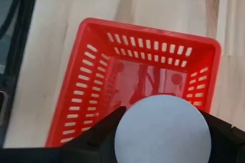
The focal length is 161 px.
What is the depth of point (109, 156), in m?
0.069
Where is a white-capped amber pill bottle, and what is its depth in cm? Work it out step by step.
Pixel: (162, 132)
Edge pixels: (115, 134), (210, 134)
Apparent size = 210 - 115 = 95 px
Actual size ≈ 4.3 cm
Depth = focal length × actual size / apparent size = 161 × 4.3 / 95 = 7.3 cm
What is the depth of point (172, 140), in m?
0.071
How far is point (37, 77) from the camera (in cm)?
19.2
